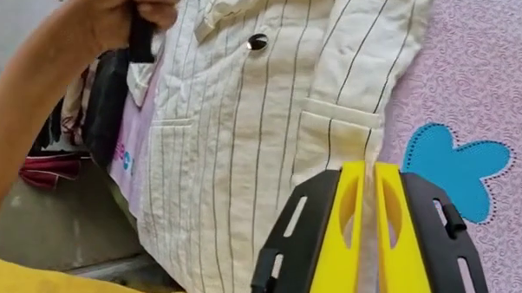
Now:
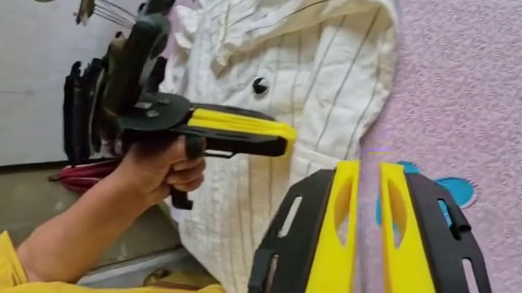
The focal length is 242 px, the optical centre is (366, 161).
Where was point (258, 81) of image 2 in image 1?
[257, 37]
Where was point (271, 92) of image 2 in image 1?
[271, 49]
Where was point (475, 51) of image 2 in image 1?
[505, 17]
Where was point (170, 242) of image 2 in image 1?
[127, 250]
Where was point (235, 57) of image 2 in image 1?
[225, 21]
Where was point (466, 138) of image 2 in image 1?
[501, 98]
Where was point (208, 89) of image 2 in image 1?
[188, 57]
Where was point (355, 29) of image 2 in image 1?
out of view
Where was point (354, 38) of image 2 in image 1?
out of view
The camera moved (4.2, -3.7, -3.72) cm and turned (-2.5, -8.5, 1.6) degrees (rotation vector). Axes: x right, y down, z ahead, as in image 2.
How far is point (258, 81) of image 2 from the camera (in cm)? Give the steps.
Same point in image 1: (257, 37)
Lens distortion: too large to triangulate
Depth by eye ≈ 24.6 cm
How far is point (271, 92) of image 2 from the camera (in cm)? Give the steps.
Same point in image 1: (271, 49)
Lens distortion: too large to triangulate
Depth by eye ≈ 24.4 cm
